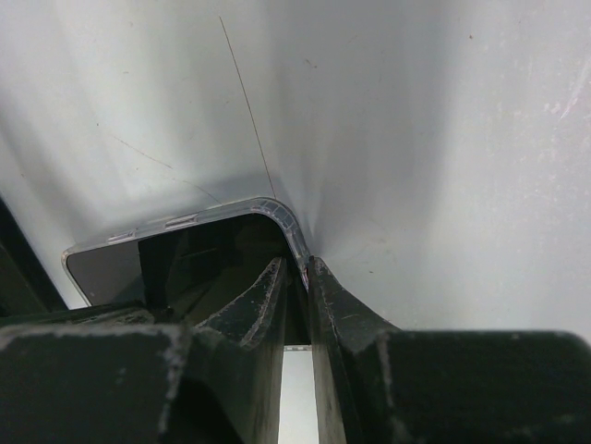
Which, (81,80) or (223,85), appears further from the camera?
(81,80)

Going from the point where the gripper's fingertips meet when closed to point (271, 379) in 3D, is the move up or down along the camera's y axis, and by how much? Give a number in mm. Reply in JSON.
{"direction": "down", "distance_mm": 21}

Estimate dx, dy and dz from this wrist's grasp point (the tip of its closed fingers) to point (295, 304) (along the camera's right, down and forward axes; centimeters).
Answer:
(0.1, 2.2, 1.4)

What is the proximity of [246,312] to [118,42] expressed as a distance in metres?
0.129

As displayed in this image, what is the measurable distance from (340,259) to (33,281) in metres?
0.216

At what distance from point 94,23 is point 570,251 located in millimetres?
201

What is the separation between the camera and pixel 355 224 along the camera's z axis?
0.146m

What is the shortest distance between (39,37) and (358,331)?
188mm

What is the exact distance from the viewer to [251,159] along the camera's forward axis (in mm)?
150

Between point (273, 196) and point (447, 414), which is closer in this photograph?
point (447, 414)

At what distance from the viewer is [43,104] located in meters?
0.180

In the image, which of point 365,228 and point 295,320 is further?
point 295,320

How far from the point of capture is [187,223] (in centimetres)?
16.8

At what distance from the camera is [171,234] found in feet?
0.559

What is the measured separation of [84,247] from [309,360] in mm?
137

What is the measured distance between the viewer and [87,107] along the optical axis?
17.1cm

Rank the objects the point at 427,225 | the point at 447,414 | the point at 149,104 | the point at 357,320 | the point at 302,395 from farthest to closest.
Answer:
1. the point at 302,395
2. the point at 149,104
3. the point at 427,225
4. the point at 357,320
5. the point at 447,414

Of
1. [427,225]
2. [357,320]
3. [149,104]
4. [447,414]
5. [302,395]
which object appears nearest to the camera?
[447,414]

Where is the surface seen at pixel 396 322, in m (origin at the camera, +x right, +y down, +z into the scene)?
(0.045, 0.046, 0.159)

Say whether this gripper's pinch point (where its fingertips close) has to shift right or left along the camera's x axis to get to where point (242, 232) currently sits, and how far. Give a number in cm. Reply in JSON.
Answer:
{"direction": "left", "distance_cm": 2.2}

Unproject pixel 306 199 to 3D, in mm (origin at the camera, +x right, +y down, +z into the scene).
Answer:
(4, -8, 149)

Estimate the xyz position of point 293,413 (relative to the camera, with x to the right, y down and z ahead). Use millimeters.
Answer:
(-1, 119, 217)

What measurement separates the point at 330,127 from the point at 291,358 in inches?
5.00

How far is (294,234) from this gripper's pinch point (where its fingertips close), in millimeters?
10

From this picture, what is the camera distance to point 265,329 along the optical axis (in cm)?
7.6

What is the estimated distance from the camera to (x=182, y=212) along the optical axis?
17.7cm

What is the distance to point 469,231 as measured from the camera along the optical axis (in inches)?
5.10
